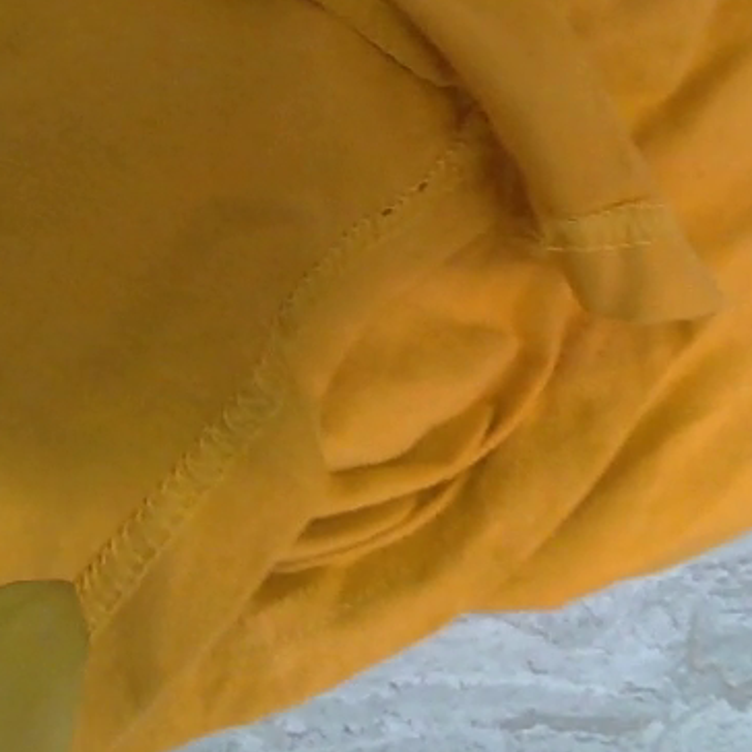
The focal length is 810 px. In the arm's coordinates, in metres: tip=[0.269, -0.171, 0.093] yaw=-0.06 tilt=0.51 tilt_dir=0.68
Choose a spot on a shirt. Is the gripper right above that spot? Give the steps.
Shirt: pixel (158, 193)
Spot straight below the gripper: (333, 515)
Gap right in the image ≈ -0.024 m
Gap up in the image ≈ 0.051 m
Image right, in the arm's axes = (cos(yaw), sin(yaw)) = (cos(-0.06), sin(-0.06)) = (0.998, -0.060)
Image up, in the arm's axes = (-sin(yaw), cos(yaw)) = (0.060, 0.998)
Move = gap right × image right + gap up × image up = -0.024 × (0.998, -0.060) + 0.051 × (0.060, 0.998) = (-0.021, 0.052) m
Goal = tip + move = (0.269, -0.171) + (-0.021, 0.052) = (0.248, -0.119) m
Length of the move = √((-0.021)² + 0.052²) = 0.056 m
Lined up (within 0.02 m)? 0.056 ≥ 0.02, so no
